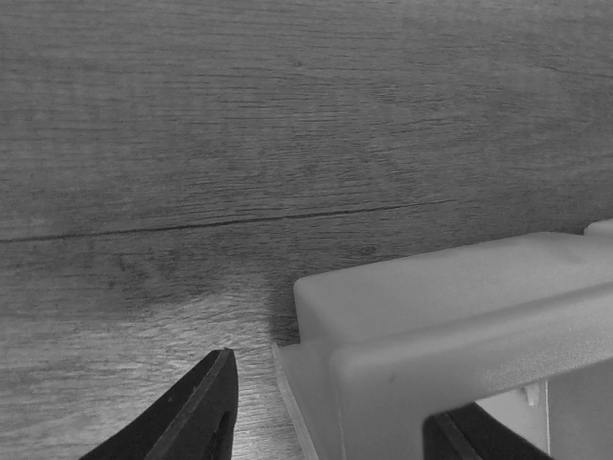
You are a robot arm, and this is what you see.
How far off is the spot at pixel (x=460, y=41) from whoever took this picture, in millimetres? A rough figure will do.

The depth of the spot at pixel (x=460, y=41) is 129 mm.

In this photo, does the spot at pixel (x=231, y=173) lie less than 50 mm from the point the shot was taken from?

No

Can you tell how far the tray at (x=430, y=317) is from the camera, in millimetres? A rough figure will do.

Relative to the camera, the tray at (x=430, y=317) sits at a depth of 80 mm.

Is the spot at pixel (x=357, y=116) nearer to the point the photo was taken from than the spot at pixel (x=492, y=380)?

No

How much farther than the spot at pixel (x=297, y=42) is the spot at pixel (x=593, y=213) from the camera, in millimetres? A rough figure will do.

Along the depth axis, the spot at pixel (x=593, y=213) lies beyond the spot at pixel (x=297, y=42) by 38 mm.

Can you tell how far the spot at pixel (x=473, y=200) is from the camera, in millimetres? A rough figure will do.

Seen from the camera, the spot at pixel (x=473, y=200) lies at a depth of 138 mm.

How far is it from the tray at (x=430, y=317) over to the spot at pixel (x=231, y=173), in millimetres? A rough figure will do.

From the tray at (x=430, y=317) to the spot at pixel (x=231, y=173) it is 71 mm.

